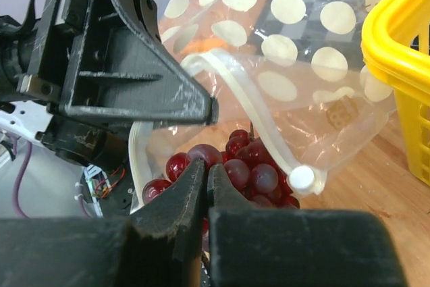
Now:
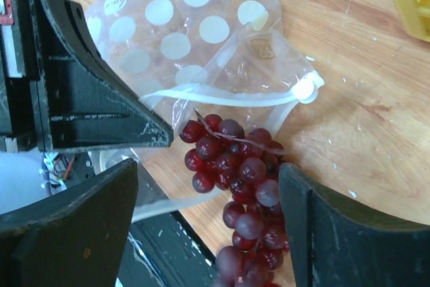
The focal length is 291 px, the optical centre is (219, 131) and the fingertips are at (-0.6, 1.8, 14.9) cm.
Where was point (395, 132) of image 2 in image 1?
[392, 235]
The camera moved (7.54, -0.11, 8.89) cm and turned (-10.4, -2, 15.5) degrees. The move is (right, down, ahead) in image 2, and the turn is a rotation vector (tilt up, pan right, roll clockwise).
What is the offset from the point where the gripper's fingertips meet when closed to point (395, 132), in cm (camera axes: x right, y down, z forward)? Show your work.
Match in image 1: (392, 235)
Lens distortion: small, but there's too little parallax to triangulate reliably
Depth: about 22.3 cm
Right of the camera: about 13.7 cm
Down from the camera: about 0.1 cm
From the fingertips = (right, down, depth) - fingertips = (13.7, 0.1, 22.3) - (-0.6, 1.8, 14.9) = (14.3, -1.7, 7.4) cm
If I closed now, would that point be between the fingertips? no
